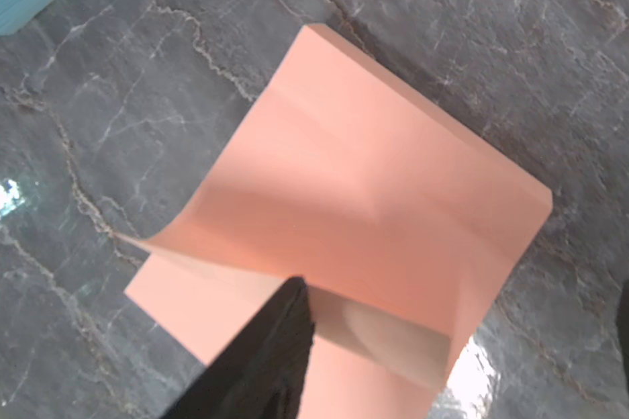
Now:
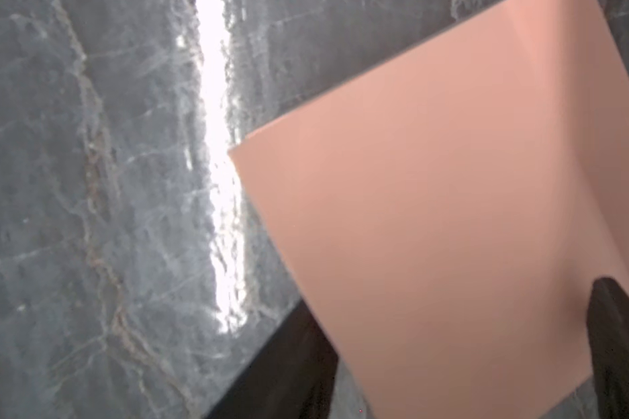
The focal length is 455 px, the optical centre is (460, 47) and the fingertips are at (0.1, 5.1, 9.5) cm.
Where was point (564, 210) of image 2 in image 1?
[383, 195]
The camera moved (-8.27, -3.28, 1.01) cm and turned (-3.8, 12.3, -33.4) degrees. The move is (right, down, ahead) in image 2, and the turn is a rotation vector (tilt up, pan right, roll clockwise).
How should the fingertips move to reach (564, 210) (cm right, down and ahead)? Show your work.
Same point in image 1: (383, 195)
Lens distortion: small
Corrected for the turn = (383, 195) rotated by (3.8, -12.3, 33.4) degrees = (218, 75)
Parallax in x = 218 - 564 = -346 px
Pixels from centre = 218 - 460 = -242 px
Depth = (focal length × move right - pixels from centre × move ahead) / parallax = (455 × (-8.27) - (-242) × 1.01) / (-346) = (-3762.85 - (-244.42)) / (-346) = -3518.43 / (-346) = 10.2 cm
Right of the camera ≈ 2.3 cm
Down from the camera ≈ 3.4 cm
From the fingertips = (right, down, depth) - fingertips = (2.3, 3.4, 10.2) - (0.1, 5.1, 9.5) = (2.2, -1.7, 0.7) cm
Would the fingertips close on that exact spot? maybe
